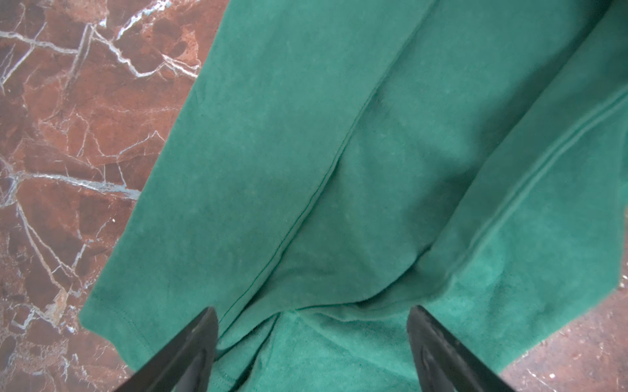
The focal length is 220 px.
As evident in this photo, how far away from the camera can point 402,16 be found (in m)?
0.133

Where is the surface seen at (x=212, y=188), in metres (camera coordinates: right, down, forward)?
(-0.075, -0.004, 0.164)

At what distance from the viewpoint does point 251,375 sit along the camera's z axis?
158 mm

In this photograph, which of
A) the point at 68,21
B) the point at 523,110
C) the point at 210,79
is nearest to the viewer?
the point at 523,110

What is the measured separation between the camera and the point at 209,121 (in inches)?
6.49

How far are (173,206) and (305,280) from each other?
115 mm

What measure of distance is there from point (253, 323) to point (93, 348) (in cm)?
16.2

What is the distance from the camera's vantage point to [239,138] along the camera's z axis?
6.26 inches

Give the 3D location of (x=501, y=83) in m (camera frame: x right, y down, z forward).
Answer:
(0.107, -0.059, 0.125)

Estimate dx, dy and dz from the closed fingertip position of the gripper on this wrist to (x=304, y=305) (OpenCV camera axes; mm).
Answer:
(-5, 17, 52)

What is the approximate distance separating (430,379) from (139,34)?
0.911ft

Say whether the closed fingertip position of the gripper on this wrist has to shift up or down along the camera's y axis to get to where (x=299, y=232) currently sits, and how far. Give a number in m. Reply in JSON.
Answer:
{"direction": "up", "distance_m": 0.026}

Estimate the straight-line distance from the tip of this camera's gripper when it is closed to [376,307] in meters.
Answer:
0.062

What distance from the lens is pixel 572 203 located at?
0.112 metres

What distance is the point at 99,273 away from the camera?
19.0 centimetres

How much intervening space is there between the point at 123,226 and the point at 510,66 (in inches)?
11.54

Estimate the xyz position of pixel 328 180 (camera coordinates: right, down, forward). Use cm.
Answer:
(1.1, -0.9, 14.6)

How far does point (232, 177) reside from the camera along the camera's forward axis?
6.32 inches

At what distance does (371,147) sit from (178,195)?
14.7 centimetres

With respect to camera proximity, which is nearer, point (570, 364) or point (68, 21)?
point (570, 364)

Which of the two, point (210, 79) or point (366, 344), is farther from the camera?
point (210, 79)

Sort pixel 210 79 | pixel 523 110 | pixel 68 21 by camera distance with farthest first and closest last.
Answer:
pixel 68 21 → pixel 210 79 → pixel 523 110

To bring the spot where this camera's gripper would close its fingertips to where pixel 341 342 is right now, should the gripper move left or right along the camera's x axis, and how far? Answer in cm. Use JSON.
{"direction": "right", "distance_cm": 2.0}

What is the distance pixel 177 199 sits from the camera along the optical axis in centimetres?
17.1

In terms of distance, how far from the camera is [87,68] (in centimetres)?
18.9

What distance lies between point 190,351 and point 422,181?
134 mm

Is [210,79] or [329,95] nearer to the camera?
[329,95]
